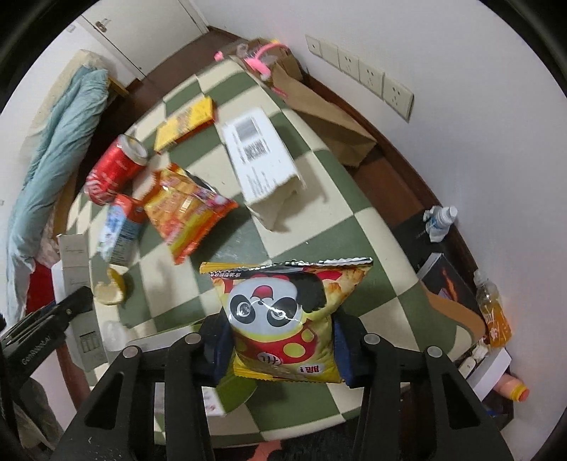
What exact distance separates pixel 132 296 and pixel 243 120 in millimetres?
250

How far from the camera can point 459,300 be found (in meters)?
0.39

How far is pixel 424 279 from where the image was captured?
429 mm

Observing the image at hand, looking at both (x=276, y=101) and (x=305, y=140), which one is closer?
(x=305, y=140)

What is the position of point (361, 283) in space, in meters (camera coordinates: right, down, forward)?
(0.062, 0.034, 0.162)

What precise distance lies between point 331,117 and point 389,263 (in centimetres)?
48.9

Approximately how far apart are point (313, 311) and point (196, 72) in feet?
5.75

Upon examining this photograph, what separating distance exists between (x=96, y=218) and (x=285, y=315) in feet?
1.39

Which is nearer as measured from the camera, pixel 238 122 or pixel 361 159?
pixel 238 122

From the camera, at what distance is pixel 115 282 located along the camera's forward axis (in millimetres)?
214

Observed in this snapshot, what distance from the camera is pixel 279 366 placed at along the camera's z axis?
3.38 inches

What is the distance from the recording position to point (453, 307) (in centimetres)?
18.7

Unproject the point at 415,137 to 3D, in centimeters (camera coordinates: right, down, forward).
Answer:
(32.8, -25.4, 42.3)

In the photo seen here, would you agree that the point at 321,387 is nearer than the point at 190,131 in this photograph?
Yes

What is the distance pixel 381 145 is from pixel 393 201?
18.6cm

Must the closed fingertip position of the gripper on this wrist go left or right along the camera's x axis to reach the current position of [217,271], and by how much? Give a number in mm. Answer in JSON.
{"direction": "left", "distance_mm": 31}

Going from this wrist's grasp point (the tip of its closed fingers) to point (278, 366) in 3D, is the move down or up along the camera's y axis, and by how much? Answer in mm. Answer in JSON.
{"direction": "down", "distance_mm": 20}

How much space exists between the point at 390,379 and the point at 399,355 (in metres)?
0.02

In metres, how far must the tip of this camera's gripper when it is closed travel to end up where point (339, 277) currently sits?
0.05

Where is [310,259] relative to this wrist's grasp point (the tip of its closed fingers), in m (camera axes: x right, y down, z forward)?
(0.022, -0.021, 0.050)

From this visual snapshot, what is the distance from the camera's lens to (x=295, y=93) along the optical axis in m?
0.52

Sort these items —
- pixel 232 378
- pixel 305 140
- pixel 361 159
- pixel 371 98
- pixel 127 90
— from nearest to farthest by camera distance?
pixel 232 378 < pixel 305 140 < pixel 371 98 < pixel 361 159 < pixel 127 90

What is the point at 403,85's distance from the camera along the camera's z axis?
33.7 cm

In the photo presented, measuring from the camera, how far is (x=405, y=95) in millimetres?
349

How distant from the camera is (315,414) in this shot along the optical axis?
0.14 meters

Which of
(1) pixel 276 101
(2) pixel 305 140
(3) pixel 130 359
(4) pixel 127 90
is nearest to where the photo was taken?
(3) pixel 130 359

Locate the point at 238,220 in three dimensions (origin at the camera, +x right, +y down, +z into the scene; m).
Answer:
(-0.042, -0.020, 0.207)
